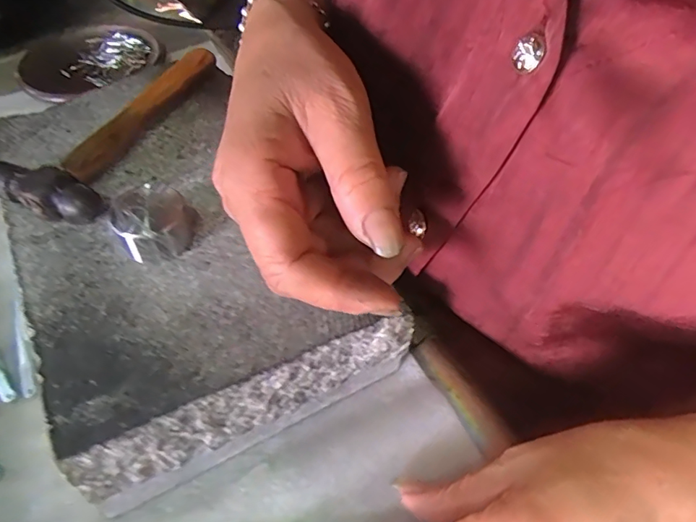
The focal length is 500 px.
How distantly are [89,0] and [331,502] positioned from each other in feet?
1.888

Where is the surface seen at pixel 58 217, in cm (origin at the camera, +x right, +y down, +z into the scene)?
(-14.3, -2.2, 24.9)

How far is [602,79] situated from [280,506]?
21.2cm

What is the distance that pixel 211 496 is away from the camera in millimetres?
228

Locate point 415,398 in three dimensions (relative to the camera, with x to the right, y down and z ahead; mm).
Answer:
(35, 70, 256)

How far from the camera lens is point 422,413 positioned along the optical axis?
0.826 feet

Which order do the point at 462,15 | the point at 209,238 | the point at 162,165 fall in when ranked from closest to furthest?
the point at 462,15, the point at 209,238, the point at 162,165

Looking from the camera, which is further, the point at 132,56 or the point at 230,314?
the point at 132,56

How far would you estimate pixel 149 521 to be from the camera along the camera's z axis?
22.3 cm

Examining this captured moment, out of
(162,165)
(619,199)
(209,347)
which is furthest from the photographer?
(162,165)

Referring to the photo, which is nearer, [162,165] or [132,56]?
[162,165]

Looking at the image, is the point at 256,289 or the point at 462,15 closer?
the point at 462,15

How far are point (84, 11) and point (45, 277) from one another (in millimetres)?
433

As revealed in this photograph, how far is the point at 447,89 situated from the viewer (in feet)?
0.665

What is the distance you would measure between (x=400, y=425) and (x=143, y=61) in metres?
0.372

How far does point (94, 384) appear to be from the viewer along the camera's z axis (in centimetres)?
20.1

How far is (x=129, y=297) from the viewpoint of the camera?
226mm

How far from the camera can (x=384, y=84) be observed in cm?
21.5

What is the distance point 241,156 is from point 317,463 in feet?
0.482

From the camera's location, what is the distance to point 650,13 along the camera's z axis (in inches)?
6.16

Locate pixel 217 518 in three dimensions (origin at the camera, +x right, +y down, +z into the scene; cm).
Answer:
(-5.7, 11.3, 22.1)

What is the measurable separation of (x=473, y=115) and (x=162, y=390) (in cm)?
16.2

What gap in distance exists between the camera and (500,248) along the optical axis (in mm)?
206
